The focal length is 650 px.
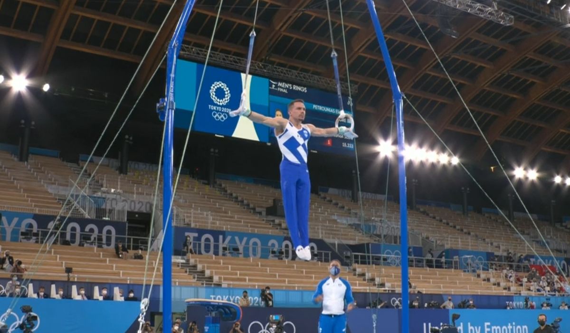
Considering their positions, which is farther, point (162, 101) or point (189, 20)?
point (189, 20)

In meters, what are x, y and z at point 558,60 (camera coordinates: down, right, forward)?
(-5.77, 14.83, 35.47)

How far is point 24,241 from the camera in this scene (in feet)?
68.0

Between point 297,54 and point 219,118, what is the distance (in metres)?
9.65

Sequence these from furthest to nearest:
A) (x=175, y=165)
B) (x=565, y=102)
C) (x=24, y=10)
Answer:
(x=565, y=102) > (x=175, y=165) > (x=24, y=10)

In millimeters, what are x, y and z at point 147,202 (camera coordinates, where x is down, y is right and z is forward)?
(1408, -5452, 25828)

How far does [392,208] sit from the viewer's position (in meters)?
35.1

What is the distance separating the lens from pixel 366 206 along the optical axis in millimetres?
33938

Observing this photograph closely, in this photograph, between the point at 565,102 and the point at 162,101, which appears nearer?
the point at 162,101

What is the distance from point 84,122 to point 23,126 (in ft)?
8.13

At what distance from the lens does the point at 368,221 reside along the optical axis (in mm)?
31672

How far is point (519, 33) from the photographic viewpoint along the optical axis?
32.8 metres

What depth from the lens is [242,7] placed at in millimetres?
26328

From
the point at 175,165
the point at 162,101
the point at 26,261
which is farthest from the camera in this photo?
the point at 175,165

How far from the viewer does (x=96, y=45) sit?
1064 inches

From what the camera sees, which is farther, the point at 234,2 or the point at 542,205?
the point at 542,205

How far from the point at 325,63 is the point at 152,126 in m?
9.20

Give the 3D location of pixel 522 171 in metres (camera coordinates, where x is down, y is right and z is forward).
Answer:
(0.32, 14.58, 40.09)

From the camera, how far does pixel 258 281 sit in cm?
2086

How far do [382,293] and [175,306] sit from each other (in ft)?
26.2

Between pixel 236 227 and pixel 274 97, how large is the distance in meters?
5.58

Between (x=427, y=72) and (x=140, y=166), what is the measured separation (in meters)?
15.2

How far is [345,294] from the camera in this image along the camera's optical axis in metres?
9.59
